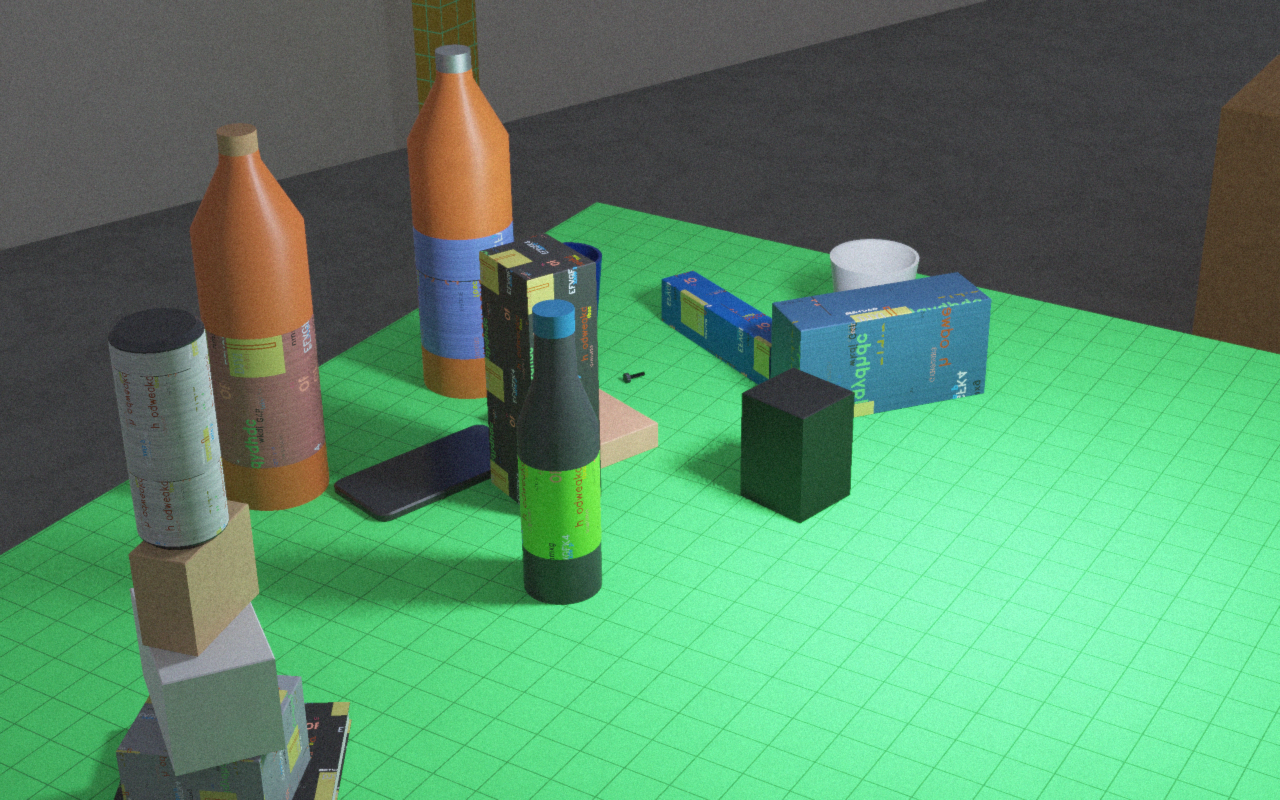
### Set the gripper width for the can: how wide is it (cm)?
5.2

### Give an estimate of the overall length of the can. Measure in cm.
14.0

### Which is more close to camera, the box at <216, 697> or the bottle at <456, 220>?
box

